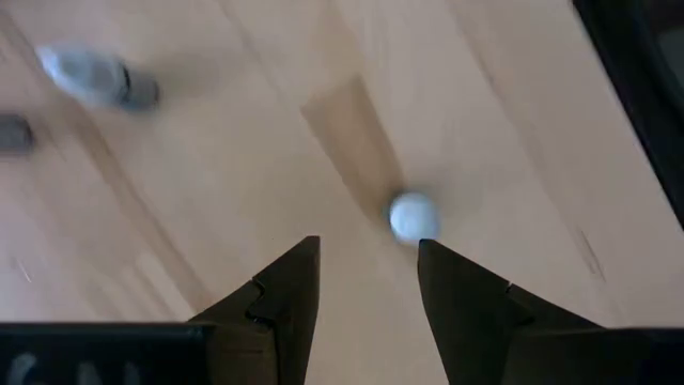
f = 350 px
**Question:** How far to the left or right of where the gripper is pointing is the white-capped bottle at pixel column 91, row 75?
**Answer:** 9.5 centimeters to the left or so.

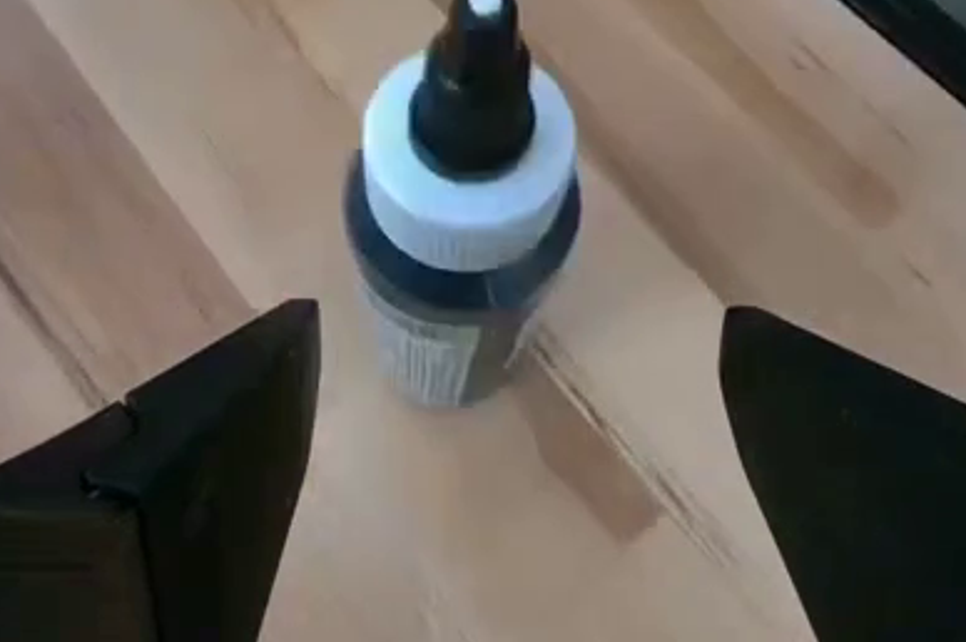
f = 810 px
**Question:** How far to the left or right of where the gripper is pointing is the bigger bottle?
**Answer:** 1.0 centimeters to the left or so.

